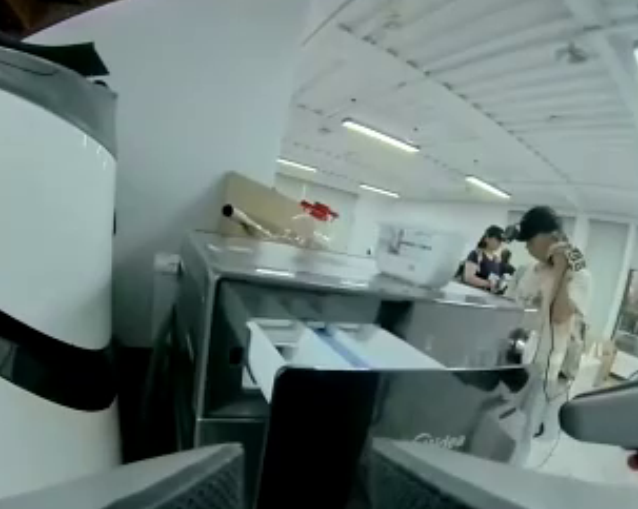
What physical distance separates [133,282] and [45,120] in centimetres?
138.2

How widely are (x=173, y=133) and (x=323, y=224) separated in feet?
2.967

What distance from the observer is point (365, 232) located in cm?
638.7

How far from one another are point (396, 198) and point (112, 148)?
649.2 cm

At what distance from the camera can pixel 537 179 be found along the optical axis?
4.823 metres

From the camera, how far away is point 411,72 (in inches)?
115.11

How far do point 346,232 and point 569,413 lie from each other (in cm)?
623.3

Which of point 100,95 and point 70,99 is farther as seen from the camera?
point 100,95

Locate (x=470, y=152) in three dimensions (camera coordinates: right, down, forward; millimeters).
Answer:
(2302, -1601, 4581)

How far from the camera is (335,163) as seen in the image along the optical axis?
5.664 meters

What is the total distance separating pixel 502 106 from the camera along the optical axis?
10.047 ft

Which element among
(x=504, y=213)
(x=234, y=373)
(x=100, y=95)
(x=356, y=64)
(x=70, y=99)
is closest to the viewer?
(x=234, y=373)

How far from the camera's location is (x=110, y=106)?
426 millimetres

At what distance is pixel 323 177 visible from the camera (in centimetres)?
593.9

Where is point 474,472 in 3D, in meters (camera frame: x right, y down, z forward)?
(0.041, 0.055, 0.065)

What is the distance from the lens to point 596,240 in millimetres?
5095

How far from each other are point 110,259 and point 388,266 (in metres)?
0.461

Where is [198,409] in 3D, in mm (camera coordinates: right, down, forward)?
(-108, 137, 251)

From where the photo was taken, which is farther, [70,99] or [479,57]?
[479,57]

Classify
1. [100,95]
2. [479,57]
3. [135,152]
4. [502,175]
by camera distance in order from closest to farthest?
1. [100,95]
2. [135,152]
3. [479,57]
4. [502,175]

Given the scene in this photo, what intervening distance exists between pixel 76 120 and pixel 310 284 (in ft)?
1.119

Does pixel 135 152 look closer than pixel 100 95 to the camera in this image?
No

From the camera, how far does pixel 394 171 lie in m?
5.802
